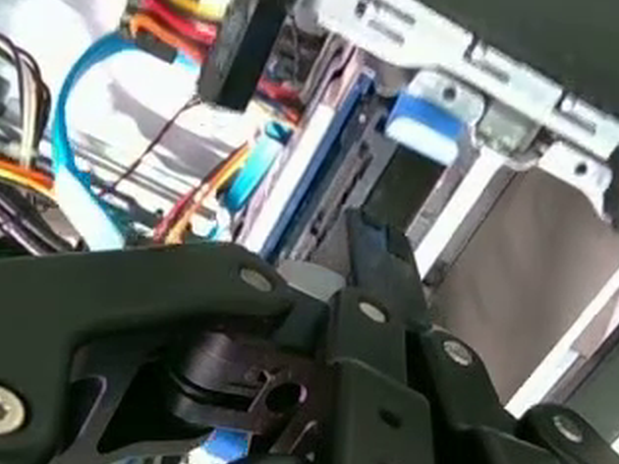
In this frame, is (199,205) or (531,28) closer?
(531,28)

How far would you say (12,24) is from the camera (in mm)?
328

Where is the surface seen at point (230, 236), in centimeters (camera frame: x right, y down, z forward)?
(-2.7, 0.2, 27.4)

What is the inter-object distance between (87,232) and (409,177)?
7.7cm

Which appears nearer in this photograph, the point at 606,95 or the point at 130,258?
the point at 130,258

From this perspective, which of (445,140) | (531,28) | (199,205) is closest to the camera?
(531,28)

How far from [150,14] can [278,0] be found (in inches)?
1.28

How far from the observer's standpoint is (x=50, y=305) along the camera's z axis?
0.287 feet

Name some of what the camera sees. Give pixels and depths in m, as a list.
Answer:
- drive cage (507,99): 0.164 m
- disk (342,140): 0.192 m

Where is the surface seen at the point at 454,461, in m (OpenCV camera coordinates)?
(0.020, 0.031, 0.104)

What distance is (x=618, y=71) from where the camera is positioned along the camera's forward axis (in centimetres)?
15.6

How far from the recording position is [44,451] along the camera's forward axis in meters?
0.07

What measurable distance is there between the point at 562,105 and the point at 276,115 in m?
0.10

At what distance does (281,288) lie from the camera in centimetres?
11.9

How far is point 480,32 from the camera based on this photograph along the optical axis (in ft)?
0.51

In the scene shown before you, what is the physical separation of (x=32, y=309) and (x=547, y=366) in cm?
14.1

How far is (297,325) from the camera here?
119 mm

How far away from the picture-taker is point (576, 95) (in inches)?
6.30
